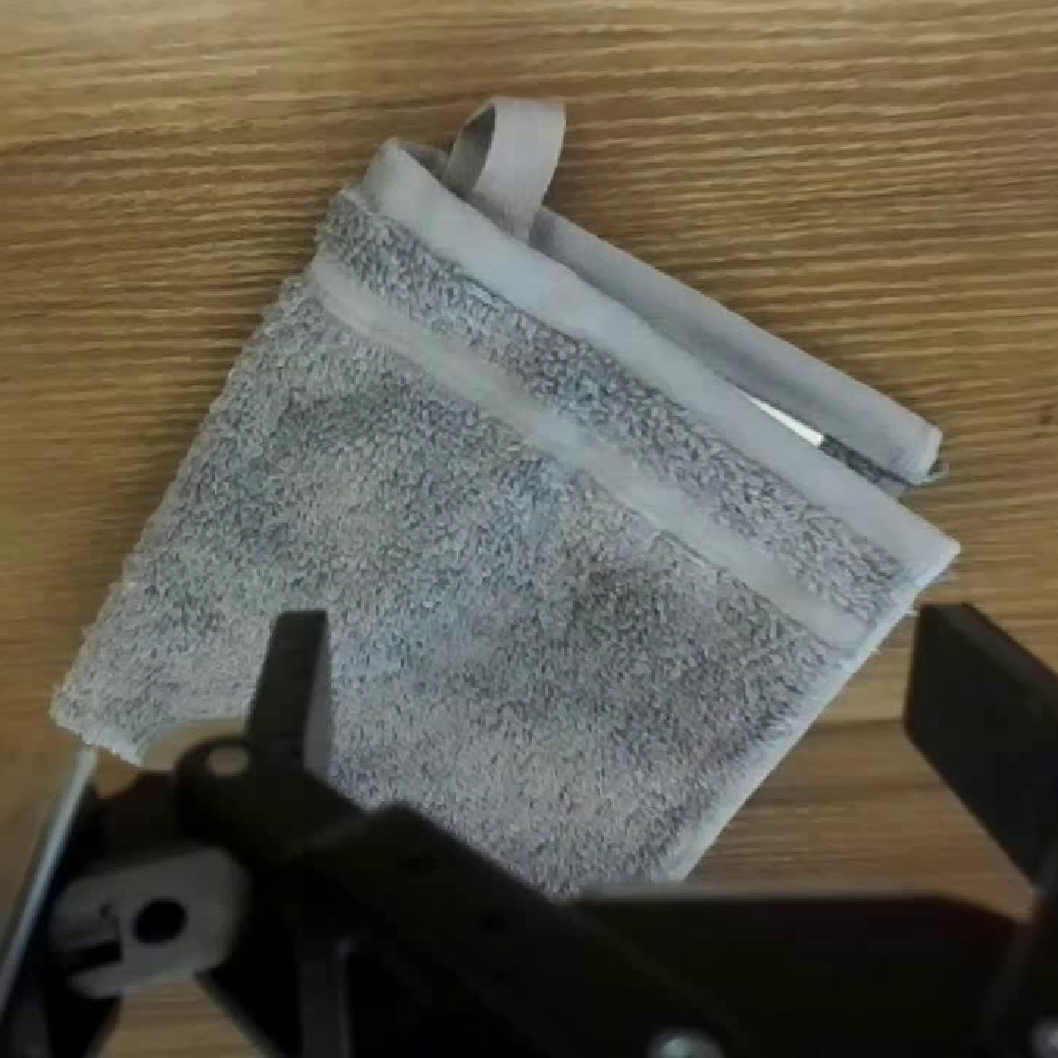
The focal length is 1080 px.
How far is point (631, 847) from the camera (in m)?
0.303
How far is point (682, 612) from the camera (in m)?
0.280
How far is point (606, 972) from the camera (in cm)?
7.7
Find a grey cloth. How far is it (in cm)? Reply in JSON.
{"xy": [610, 575], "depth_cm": 28.0}
